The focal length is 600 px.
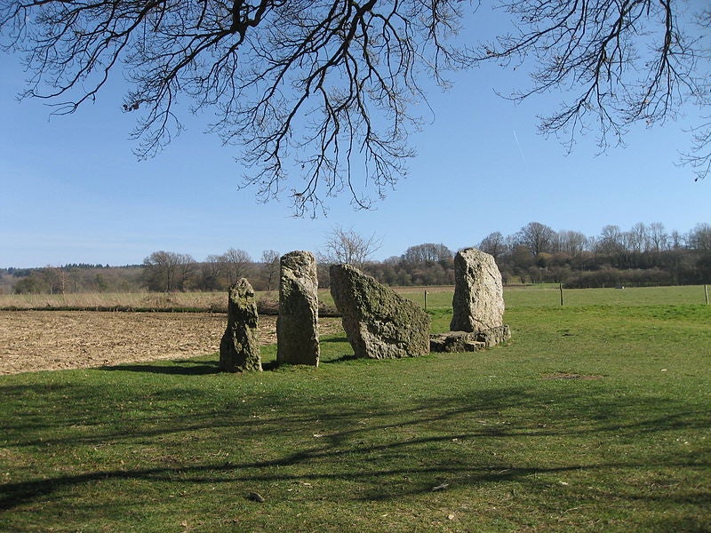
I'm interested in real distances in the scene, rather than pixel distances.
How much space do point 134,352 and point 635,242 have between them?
75205mm

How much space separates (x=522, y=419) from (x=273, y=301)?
25.9 meters

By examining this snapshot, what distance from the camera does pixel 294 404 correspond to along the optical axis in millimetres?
8586

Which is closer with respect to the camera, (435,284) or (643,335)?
(643,335)

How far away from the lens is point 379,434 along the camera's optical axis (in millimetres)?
6867

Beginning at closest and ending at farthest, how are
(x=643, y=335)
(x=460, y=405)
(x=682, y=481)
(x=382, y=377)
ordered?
(x=682, y=481), (x=460, y=405), (x=382, y=377), (x=643, y=335)

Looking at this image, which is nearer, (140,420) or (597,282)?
(140,420)

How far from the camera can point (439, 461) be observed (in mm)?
5812

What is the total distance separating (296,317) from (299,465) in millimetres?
6852

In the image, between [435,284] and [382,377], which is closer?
[382,377]

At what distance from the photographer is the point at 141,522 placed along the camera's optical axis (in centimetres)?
469

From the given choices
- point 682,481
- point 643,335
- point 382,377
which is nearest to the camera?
point 682,481

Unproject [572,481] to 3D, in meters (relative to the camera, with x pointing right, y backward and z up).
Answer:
(1.84, -5.11, -1.82)

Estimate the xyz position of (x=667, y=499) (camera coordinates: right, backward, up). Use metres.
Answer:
(2.36, -4.55, -1.76)

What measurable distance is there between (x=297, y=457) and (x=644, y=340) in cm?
1373

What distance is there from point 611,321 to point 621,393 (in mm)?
15861

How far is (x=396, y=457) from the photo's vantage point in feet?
19.7

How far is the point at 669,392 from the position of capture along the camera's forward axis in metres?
8.77

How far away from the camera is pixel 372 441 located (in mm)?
6578

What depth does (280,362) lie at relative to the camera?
1264cm

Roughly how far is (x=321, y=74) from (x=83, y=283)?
49219mm

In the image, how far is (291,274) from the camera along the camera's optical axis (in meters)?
12.8

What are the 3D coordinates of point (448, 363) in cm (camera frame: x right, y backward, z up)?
(204, -1329, -214)
